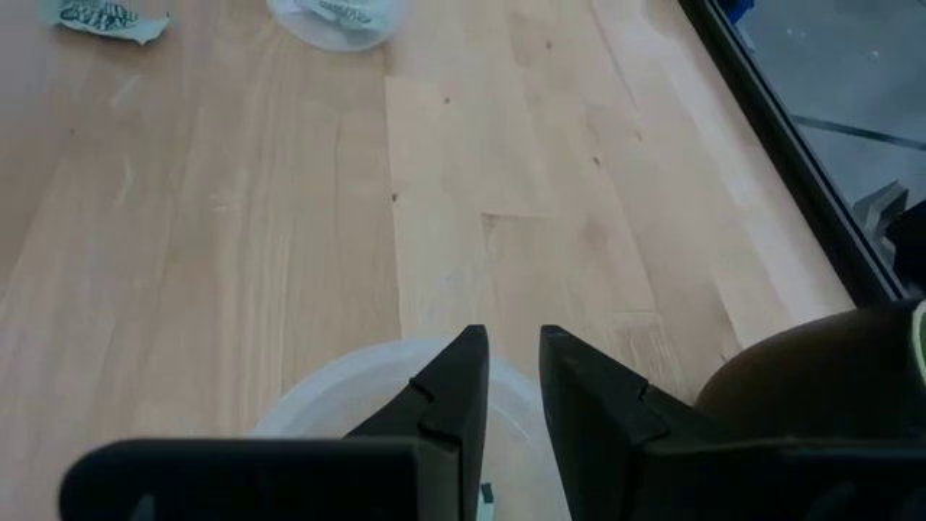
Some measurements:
For alignment with the green-and-white Stevia sachet at [139, 28], the direction of travel is left.
Aiming the end effector at the green-and-white Stevia sachet at [139, 28] requires, in the camera image, a move up.
Looking down the gripper's axis, the fingertips are behind the green-and-white Stevia sachet at [139, 28] by 6.8 in.
